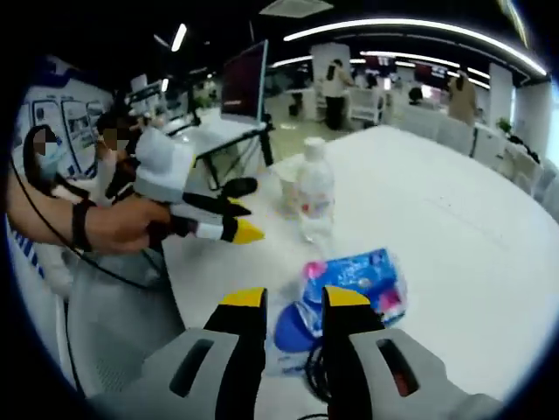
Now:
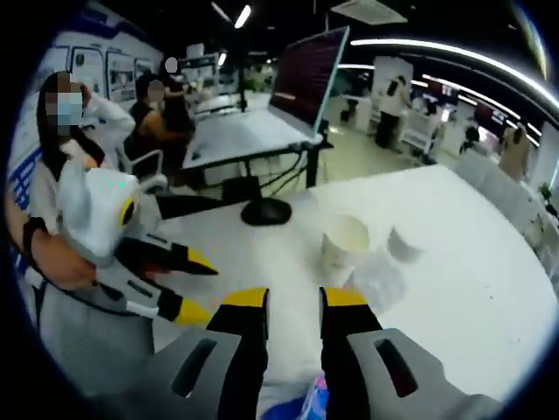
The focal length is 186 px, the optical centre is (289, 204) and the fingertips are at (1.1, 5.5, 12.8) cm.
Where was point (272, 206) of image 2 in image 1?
[242, 181]
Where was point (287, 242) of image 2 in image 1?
[259, 204]
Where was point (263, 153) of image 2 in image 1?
[224, 145]
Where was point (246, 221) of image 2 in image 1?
[226, 198]
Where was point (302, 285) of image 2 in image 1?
[277, 226]
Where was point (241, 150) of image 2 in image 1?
[210, 145]
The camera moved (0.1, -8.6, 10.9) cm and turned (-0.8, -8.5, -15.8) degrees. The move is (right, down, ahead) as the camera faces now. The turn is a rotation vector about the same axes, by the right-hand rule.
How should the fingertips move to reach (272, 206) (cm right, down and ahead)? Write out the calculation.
Match in image 1: (242, 181)
Lens distortion: small
Without the rotation = (242, 181) rotated by (0.8, 8.5, 15.8) degrees = (278, 171)
Disparity in y = 171 - 206 = -35 px
Pixels from centre = 171 - 204 = -33 px
Depth = (focal length × move down - pixels from centre × move ahead) / disparity = (186 × (-8.6) - (-33) × 10.9) / (-35) = (-1599.6 - (-359.7)) / (-35) = -1239.9 / (-35) = 35.4 cm
Right of the camera = (x - centre x) × depth / focal length = (272 - 289) × 35.4 / 186 = -3.2 cm
Down from the camera = (y - centre y) × depth / focal length = (206 - 204) × 35.4 / 186 = 0.4 cm
From the fingertips = (right, down, depth) - fingertips = (-3.2, 0.4, 35.4) - (1.1, 5.5, 12.8) = (-4.3, -5.1, 22.6) cm
Between the fingers? no
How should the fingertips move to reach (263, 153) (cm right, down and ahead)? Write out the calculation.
Match in image 1: (224, 145)
Lens distortion: too large to triangulate
Depth by eye ≈ 31.3 cm
Right of the camera ≈ -4.5 cm
Down from the camera ≈ -8.9 cm
From the fingertips = (right, down, depth) - fingertips = (-4.5, -8.9, 31.3) - (1.1, 5.5, 12.8) = (-5.6, -14.4, 18.5) cm
Between the fingers? no
